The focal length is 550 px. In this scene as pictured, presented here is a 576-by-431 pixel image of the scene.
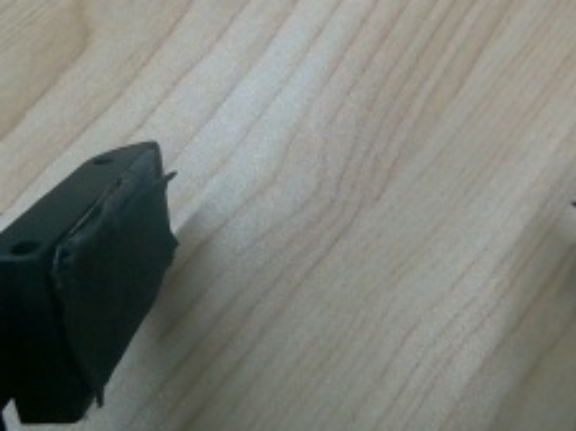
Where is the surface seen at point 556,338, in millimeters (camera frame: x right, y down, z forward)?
(47, 22, 94)

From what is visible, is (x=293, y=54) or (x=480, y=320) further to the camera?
(x=293, y=54)

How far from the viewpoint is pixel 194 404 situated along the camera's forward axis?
96mm

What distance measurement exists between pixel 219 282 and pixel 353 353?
0.027 meters

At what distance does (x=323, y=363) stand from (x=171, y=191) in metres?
0.044

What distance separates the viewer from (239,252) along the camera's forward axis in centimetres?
10.4

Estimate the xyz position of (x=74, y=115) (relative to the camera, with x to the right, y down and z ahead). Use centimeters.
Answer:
(-4.4, -2.1, 11.8)

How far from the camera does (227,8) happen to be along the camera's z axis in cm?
12.5

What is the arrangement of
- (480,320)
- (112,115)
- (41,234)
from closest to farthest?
(41,234) < (480,320) < (112,115)

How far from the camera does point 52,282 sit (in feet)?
0.218

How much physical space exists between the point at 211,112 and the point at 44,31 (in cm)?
4.5

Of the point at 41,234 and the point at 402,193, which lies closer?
the point at 41,234

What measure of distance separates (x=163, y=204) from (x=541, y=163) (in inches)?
2.88

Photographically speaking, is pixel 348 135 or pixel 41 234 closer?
pixel 41 234

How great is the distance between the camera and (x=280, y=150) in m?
0.111

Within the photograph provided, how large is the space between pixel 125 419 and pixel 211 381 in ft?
0.049

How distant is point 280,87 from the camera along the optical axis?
0.383 ft

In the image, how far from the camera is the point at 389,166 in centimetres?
10.8

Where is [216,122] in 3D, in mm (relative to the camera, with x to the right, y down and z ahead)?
(-14, -19, 115)

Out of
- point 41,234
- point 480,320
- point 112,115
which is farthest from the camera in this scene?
point 112,115

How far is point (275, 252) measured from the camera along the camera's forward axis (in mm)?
104

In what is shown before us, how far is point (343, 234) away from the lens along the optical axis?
0.340 ft

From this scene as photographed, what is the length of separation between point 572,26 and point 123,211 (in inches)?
4.06
